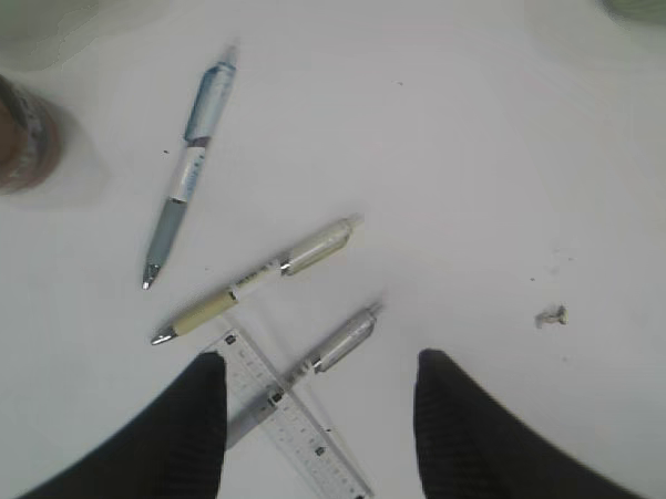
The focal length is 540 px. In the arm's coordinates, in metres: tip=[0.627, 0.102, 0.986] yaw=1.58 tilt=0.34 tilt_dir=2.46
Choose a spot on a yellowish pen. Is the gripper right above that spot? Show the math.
Yellowish pen: at (256, 277)
Going straight down, the gripper lands at: (239, 261)
Offset right in the picture ≈ 0.009 m
Offset up in the picture ≈ -0.009 m
Picture right, in the arm's axes = (cos(yaw), sin(yaw)) = (cos(1.58), sin(1.58)) = (-0.009, 1.000)
Picture up, in the arm's axes = (-sin(yaw), cos(yaw)) = (-1.000, -0.009)
Move = offset right × picture right + offset up × picture up = 0.009 × (-0.009, 1.000) + (-0.009) × (-1.000, -0.009) = (0.009, 0.009) m
Target = tip + move = (0.627, 0.102) + (0.009, 0.009) = (0.636, 0.111) m
Length of the move = √(0.009² + 0.009²) = 0.013 m
Lined up (within 0.02 m)? 0.013 < 0.02, so yes
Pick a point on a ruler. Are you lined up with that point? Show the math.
Ruler: at (300, 430)
Going straight down, the gripper lands at: (239, 261)
Offset right in the picture ≈ 0.038 m
Offset up in the picture ≈ -0.111 m
Picture right, in the arm's axes = (cos(yaw), sin(yaw)) = (cos(1.58), sin(1.58)) = (-0.009, 1.000)
Picture up, in the arm's axes = (-sin(yaw), cos(yaw)) = (-1.000, -0.009)
Move = offset right × picture right + offset up × picture up = 0.038 × (-0.009, 1.000) + (-0.111) × (-1.000, -0.009) = (0.111, 0.039) m
Target = tip + move = (0.627, 0.102) + (0.111, 0.039) = (0.738, 0.141) m
Length of the move = √(0.111² + 0.039²) = 0.118 m
Lined up (within 0.02 m)? 0.118 ≥ 0.02, so no
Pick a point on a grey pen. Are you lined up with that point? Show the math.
Grey pen: at (317, 360)
Going straight down, the gripper lands at: (239, 261)
Offset right in the picture ≈ 0.047 m
Offset up in the picture ≈ -0.062 m
Picture right, in the arm's axes = (cos(yaw), sin(yaw)) = (cos(1.58), sin(1.58)) = (-0.009, 1.000)
Picture up, in the arm's axes = (-sin(yaw), cos(yaw)) = (-1.000, -0.009)
Move = offset right × picture right + offset up × picture up = 0.047 × (-0.009, 1.000) + (-0.062) × (-1.000, -0.009) = (0.062, 0.048) m
Target = tip + move = (0.627, 0.102) + (0.062, 0.048) = (0.689, 0.150) m
Length of the move = √(0.062² + 0.048²) = 0.078 m
Lined up (within 0.02 m)? 0.078 ≥ 0.02, so no
